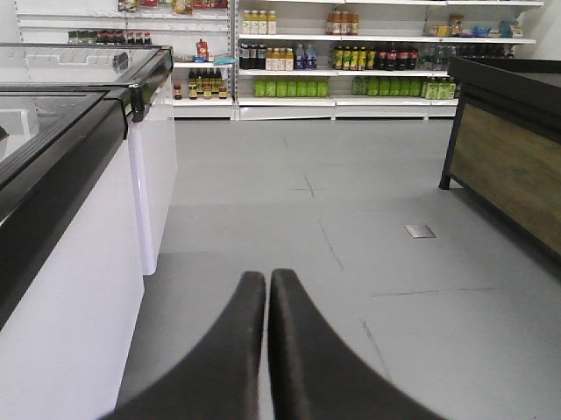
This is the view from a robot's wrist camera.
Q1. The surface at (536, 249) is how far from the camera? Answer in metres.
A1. It's 1.960 metres away.

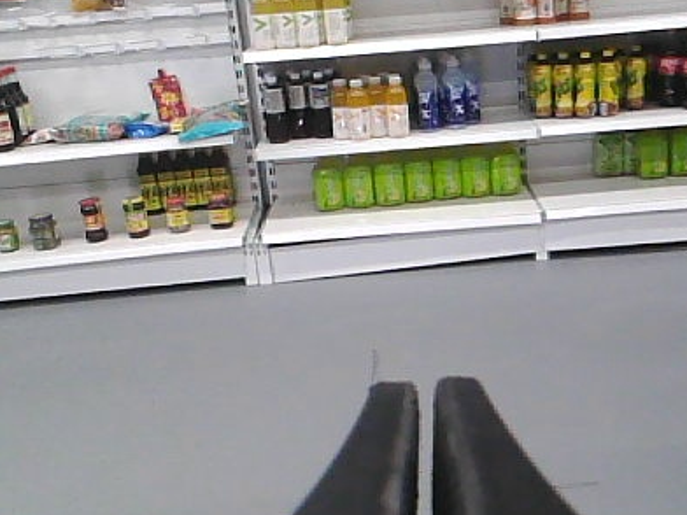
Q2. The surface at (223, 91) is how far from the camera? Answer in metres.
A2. It's 2.914 metres away.

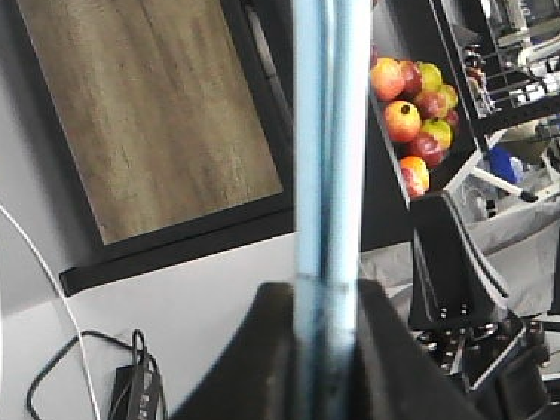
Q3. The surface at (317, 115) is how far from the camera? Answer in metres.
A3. It's 0.095 metres away.

